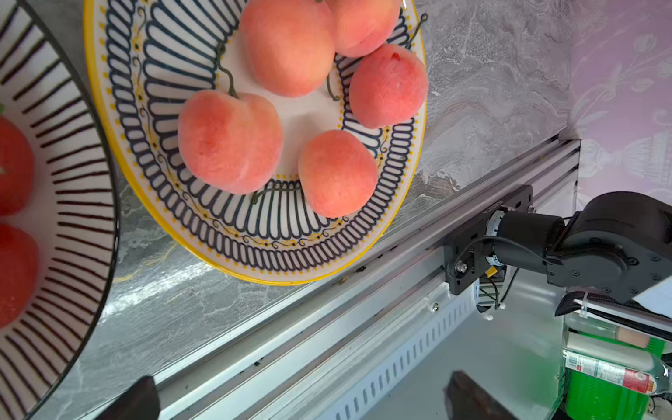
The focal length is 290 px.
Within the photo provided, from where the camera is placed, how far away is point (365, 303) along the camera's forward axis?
0.900 feet

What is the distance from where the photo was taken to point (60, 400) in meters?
0.134

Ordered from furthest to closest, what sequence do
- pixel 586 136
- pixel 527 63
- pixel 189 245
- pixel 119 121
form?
pixel 586 136 > pixel 527 63 > pixel 189 245 > pixel 119 121

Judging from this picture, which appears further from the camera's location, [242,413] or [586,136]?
[586,136]

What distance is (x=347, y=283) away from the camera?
10.09 inches

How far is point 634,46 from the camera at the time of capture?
50.4 centimetres

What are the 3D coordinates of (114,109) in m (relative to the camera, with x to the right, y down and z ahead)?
(-0.089, -0.038, 0.110)

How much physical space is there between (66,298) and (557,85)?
0.608m

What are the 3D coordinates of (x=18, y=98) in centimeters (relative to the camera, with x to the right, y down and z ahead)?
(-12.4, -4.1, 10.2)

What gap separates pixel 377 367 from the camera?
11.48 inches

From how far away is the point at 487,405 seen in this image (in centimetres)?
8.0

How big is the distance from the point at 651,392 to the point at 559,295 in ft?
0.670

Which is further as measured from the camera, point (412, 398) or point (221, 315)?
point (412, 398)

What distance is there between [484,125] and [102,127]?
370 mm

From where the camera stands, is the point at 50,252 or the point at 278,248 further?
the point at 278,248

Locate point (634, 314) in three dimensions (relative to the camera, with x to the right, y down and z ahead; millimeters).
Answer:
(522, 175, 578)

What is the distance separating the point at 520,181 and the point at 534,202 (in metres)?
0.064

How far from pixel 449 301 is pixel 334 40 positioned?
0.307 metres

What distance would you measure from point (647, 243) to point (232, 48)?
1.124ft

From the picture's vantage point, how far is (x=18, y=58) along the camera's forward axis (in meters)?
0.097

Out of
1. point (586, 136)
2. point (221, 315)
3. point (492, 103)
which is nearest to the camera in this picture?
point (221, 315)

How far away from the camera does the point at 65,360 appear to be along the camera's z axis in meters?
0.109

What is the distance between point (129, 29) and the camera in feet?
0.389
